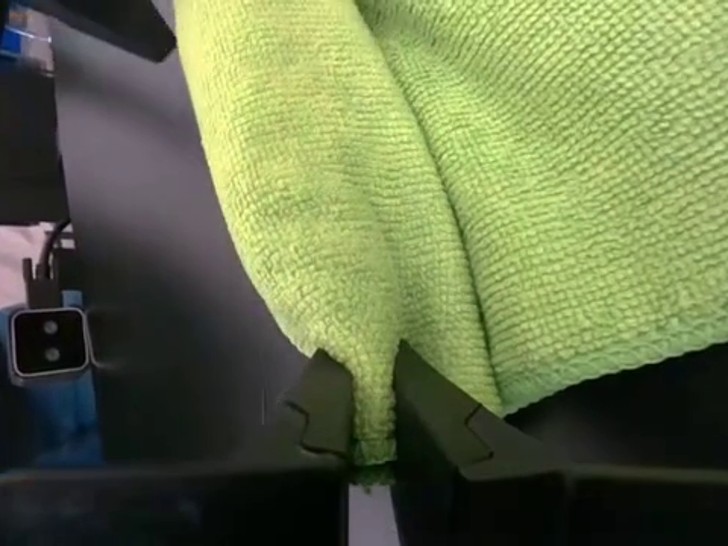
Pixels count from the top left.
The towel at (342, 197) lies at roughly 11.3 cm from the camera.
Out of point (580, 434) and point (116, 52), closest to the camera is point (580, 434).
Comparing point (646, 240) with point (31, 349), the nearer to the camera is point (646, 240).
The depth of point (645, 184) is 10.4 cm.
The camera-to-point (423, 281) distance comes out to 12.0 cm.
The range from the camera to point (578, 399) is 11.3 cm.
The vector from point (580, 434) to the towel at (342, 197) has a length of 7.4 cm.
